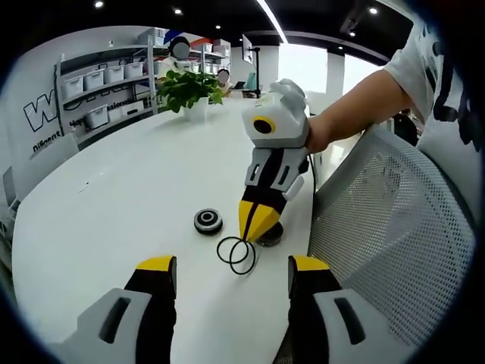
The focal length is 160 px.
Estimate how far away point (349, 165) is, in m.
0.243
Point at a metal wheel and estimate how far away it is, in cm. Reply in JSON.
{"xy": [207, 220], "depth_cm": 22.9}
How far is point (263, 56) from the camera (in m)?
3.866
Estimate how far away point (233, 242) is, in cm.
22.4
